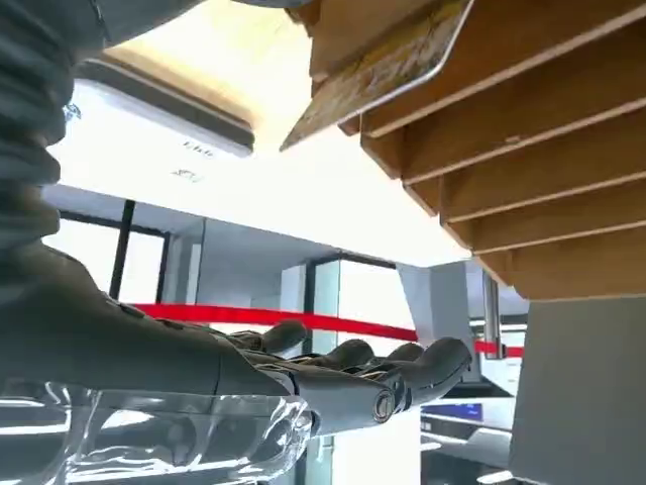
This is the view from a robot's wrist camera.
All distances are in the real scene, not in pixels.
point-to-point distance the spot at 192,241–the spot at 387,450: 234.8 cm
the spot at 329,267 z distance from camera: 389.9 cm
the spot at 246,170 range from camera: 42.0 cm
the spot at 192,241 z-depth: 336.8 cm
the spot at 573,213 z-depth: 16.5 cm
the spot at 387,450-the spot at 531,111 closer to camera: The spot at 531,111
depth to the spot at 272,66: 27.5 cm
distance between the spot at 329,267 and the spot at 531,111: 377.2 cm
